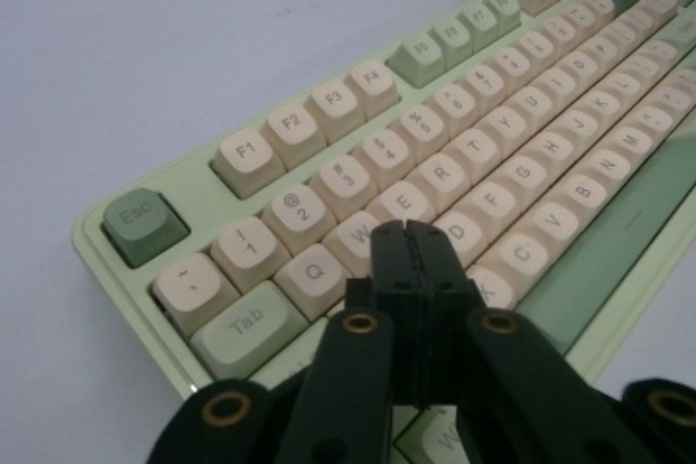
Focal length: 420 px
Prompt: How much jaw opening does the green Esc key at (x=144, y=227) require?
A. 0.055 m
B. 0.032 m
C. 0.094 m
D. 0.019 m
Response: D.

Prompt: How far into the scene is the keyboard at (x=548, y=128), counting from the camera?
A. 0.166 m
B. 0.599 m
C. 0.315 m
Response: A.

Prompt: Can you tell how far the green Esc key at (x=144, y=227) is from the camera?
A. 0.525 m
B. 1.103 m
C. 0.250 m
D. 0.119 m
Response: D.

